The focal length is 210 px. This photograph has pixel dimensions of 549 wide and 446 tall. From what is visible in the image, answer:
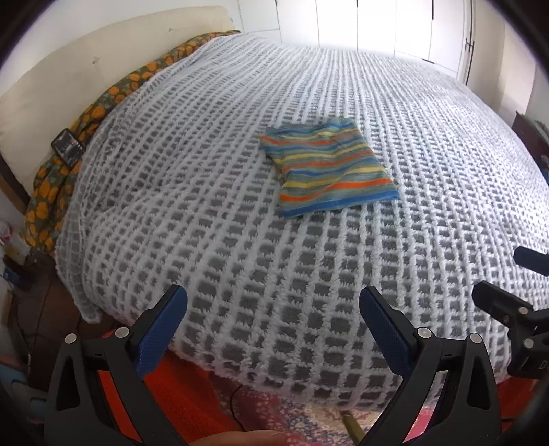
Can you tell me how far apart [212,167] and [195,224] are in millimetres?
142

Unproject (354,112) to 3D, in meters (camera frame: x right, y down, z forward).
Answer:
(0.239, -0.343, 0.521)

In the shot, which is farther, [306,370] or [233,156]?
[233,156]

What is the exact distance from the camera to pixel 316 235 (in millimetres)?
305

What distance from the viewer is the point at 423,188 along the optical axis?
339 millimetres

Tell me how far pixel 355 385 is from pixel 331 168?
1.130ft

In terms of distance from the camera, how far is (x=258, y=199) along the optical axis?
0.352 meters

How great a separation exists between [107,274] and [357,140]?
1.812 feet

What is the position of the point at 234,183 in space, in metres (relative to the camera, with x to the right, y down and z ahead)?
(-0.071, -0.083, 0.376)

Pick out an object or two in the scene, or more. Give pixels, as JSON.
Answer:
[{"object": "dark phone", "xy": [68, 148]}, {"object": "orange-patterned green sheet", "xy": [47, 191]}]

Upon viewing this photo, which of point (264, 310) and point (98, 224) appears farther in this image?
point (98, 224)

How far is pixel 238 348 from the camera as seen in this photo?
219 millimetres

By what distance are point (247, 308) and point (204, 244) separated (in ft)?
0.387

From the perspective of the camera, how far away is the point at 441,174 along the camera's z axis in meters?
0.360

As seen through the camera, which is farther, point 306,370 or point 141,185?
point 141,185

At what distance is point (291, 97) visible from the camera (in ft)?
1.895

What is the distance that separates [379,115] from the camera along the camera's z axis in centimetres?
51.0

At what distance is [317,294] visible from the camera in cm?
25.1
